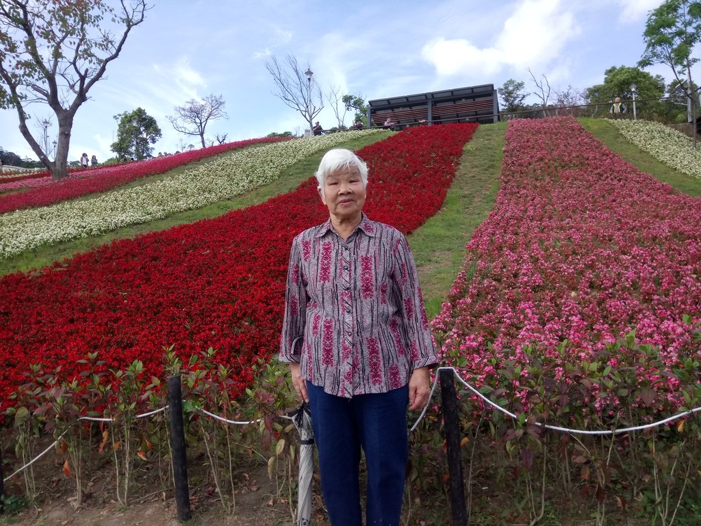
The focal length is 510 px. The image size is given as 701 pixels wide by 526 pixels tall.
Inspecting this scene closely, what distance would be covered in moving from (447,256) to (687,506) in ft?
17.8

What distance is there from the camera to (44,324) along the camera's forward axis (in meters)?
5.90

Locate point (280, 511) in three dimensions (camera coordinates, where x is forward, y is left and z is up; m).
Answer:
(3.12, 0.43, -1.52)

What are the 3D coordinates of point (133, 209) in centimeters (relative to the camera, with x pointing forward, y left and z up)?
(1281, 546, 133)

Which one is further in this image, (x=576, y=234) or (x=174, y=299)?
(x=576, y=234)

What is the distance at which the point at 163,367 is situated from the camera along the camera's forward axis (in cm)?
422

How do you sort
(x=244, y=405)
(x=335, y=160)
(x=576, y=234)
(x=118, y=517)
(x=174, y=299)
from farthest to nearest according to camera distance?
(x=576, y=234) > (x=174, y=299) > (x=244, y=405) > (x=118, y=517) > (x=335, y=160)

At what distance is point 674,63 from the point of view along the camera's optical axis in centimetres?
3156

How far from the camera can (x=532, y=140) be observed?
53.9ft

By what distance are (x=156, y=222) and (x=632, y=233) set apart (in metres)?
9.56

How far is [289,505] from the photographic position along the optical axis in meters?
3.10

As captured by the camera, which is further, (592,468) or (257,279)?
(257,279)

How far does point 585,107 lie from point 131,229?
22.9 meters

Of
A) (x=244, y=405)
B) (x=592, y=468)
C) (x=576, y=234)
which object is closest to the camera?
(x=592, y=468)

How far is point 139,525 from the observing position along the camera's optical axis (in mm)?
3104

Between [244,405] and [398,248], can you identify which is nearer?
[398,248]

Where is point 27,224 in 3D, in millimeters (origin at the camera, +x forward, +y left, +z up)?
(11953, 7568, 891)

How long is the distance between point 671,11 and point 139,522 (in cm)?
3832

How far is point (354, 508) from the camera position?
2.35 meters

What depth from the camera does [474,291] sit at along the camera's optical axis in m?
5.99

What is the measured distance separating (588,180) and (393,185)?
4.56 meters

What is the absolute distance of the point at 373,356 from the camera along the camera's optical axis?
2.14 metres

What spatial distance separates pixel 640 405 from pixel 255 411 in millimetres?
2141
